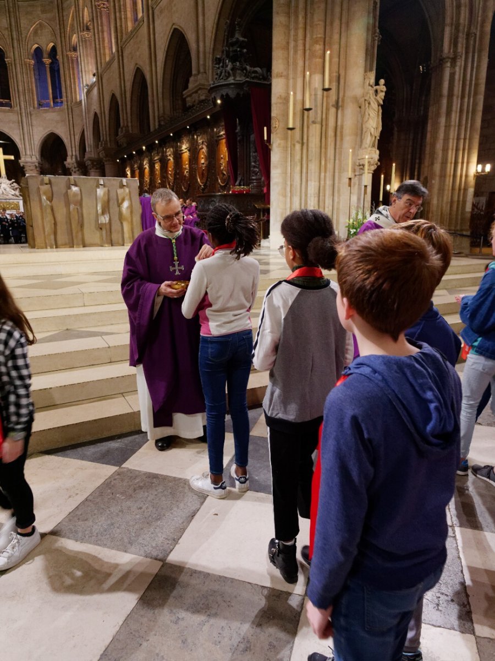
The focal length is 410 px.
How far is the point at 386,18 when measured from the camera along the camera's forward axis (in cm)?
1644

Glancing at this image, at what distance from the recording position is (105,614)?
1.76 metres

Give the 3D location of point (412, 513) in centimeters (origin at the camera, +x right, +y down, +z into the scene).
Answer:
(36, 40, 90)

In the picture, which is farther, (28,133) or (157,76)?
(28,133)

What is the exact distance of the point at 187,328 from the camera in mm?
3072

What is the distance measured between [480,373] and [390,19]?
63.8 ft

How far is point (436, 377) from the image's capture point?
2.91ft

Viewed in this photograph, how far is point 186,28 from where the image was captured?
44.7ft

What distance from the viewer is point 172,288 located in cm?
284

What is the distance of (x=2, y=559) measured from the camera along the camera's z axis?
6.53ft

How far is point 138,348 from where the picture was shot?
304 centimetres

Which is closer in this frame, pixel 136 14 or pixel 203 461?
pixel 203 461

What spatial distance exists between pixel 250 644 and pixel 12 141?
38.3 m

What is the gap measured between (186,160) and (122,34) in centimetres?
971

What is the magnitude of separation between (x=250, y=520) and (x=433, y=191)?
12.6m

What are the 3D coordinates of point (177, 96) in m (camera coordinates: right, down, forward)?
(-2.84, -9.45, 16.55)

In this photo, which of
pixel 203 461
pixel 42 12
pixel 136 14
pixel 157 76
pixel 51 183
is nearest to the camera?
pixel 203 461

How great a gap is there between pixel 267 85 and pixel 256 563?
34.9 ft

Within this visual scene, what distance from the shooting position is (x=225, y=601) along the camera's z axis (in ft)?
5.96

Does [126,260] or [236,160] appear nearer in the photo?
[126,260]

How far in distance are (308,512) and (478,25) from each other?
48.1 feet

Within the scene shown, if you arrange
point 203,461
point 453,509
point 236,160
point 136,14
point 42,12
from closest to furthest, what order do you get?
point 453,509 → point 203,461 → point 236,160 → point 136,14 → point 42,12

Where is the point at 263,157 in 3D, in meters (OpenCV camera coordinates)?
(0.42, -4.45, 10.55)
